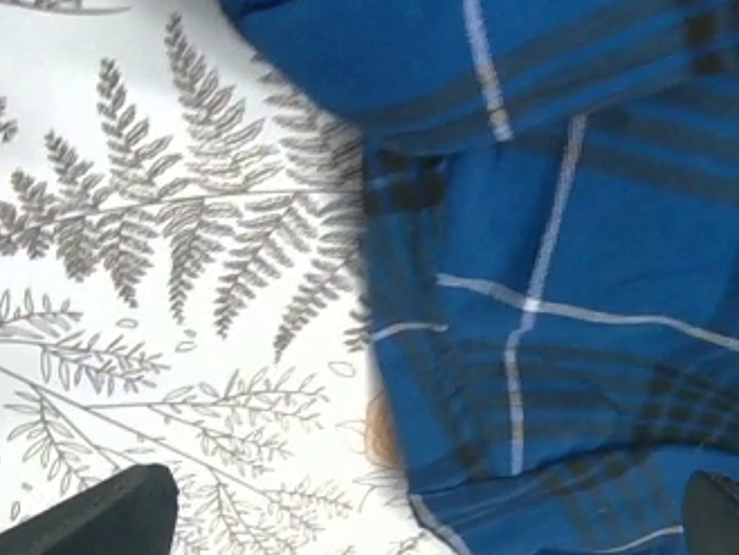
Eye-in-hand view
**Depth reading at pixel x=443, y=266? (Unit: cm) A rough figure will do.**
approx. 23 cm

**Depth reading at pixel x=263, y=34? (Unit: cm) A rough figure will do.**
approx. 17 cm

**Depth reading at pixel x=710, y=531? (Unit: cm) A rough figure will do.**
approx. 13 cm

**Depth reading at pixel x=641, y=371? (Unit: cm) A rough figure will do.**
approx. 26 cm

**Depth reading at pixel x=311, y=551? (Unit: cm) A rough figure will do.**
approx. 29 cm

